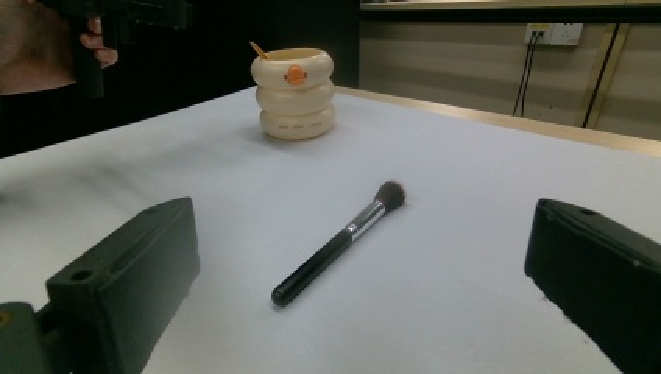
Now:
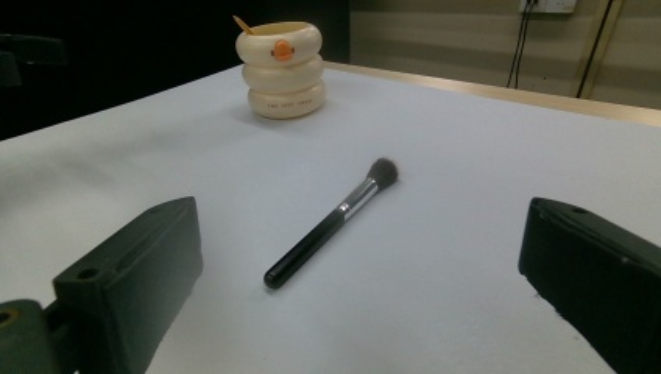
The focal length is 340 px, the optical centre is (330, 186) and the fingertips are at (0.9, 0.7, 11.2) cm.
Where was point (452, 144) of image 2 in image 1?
[459, 169]
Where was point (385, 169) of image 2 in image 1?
[393, 191]
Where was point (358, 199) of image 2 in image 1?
[365, 220]
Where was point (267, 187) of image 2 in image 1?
[276, 206]
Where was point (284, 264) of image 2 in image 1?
[292, 281]
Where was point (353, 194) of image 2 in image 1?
[360, 215]
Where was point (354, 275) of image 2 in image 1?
[361, 294]
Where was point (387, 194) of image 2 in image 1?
[394, 216]
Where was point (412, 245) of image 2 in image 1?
[418, 267]
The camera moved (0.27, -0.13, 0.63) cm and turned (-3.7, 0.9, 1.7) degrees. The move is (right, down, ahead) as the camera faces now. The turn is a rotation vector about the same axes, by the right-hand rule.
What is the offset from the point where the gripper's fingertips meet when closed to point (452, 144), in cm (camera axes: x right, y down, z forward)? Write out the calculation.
Same point in image 1: (459, 169)
Lens distortion: small
Corrected for the turn = (459, 169) rotated by (3.7, -0.9, -1.7) degrees = (453, 143)
Disparity in x = 453 - 452 = 1 px, too small to triangulate
Depth by eye ≈ 33.5 cm
Right of the camera ≈ 12.2 cm
Down from the camera ≈ -4.2 cm
Offset = (right, down, depth) - fingertips = (12.2, -4.2, 33.5) - (0.9, 0.7, 11.2) = (11.3, -4.9, 22.3) cm
Would the fingertips close on that exact spot? no
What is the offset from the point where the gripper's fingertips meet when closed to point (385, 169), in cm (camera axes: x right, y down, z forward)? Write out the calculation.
Same point in image 1: (393, 191)
Lens distortion: small
Corrected for the turn = (393, 191) rotated by (3.7, -0.9, -1.7) degrees = (387, 167)
Disparity in x = 387 - 385 = 2 px, too small to triangulate
Depth by eye ≈ 28.0 cm
Right of the camera = (x - centre x) × depth / focal length = (385 - 330) × 28.0 / 340 = 4.5 cm
Down from the camera = (y - centre y) × depth / focal length = (169 - 186) × 28.0 / 340 = -1.4 cm
Offset = (right, down, depth) - fingertips = (4.5, -1.4, 28.0) - (0.9, 0.7, 11.2) = (3.6, -2.1, 16.8) cm
Would the fingertips close on that exact spot? no
